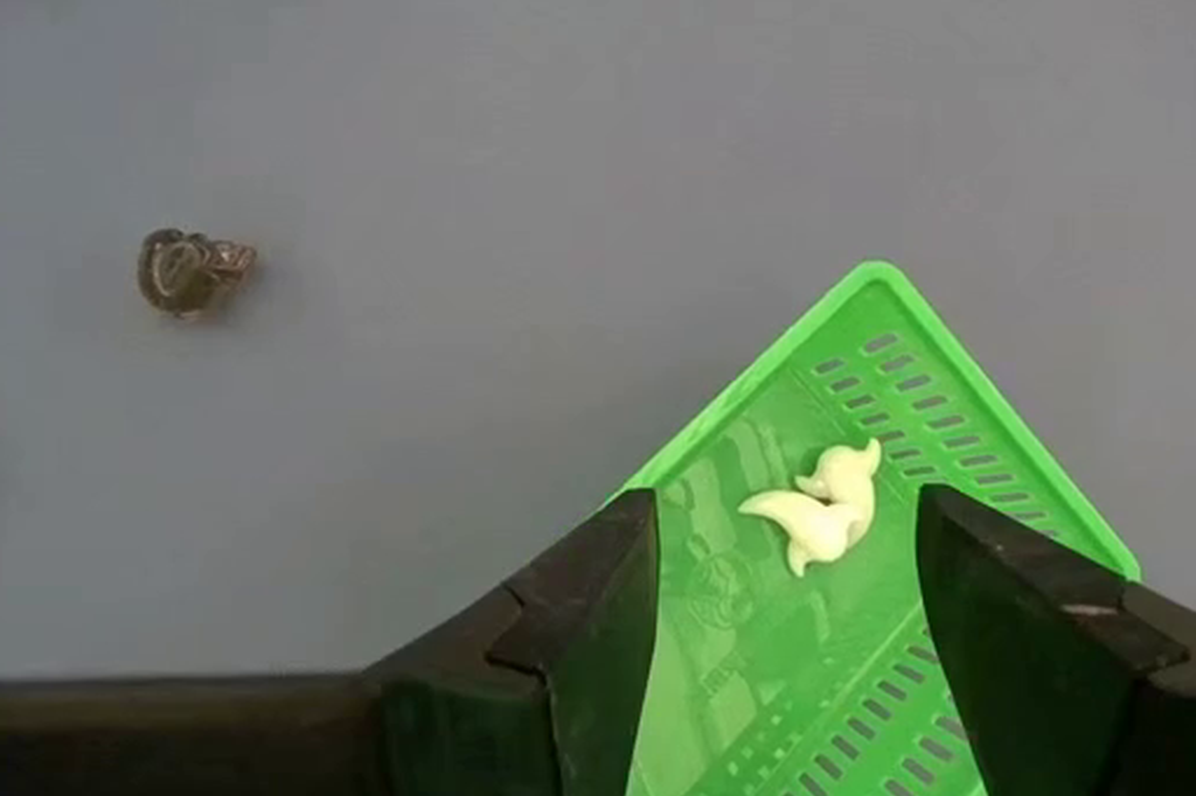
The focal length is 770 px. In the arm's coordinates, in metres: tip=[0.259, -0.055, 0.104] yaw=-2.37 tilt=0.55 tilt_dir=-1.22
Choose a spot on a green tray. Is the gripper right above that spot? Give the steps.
Green tray: pixel (802, 734)
Where the gripper would land: (655, 527)
Error right in the picture ≈ 0.043 m
Error up in the picture ≈ -0.059 m
Picture right, in the arm's axes = (cos(yaw), sin(yaw)) = (cos(-2.37), sin(-2.37)) = (-0.717, -0.697)
Picture up, in the arm's axes = (-sin(yaw), cos(yaw)) = (0.697, -0.717)
Move = error right × picture right + error up × picture up = 0.043 × (-0.717, -0.697) + (-0.059) × (0.697, -0.717) = (-0.072, 0.012) m
New position = tip + move = (0.259, -0.055) + (-0.072, 0.012) = (0.187, -0.043) m
Length of the move = √((-0.072)² + 0.012²) = 0.073 m
Lined up (within 0.02 m)? 0.073 ≥ 0.02, so no
